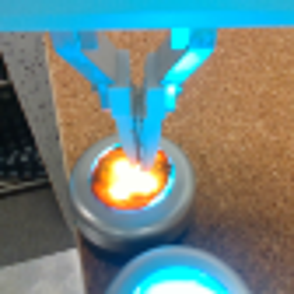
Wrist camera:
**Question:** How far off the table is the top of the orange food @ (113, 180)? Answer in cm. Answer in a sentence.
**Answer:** It reaches 4.2 cm.

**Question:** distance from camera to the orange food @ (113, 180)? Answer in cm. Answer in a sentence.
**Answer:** Its depth is about 18.7 cm.

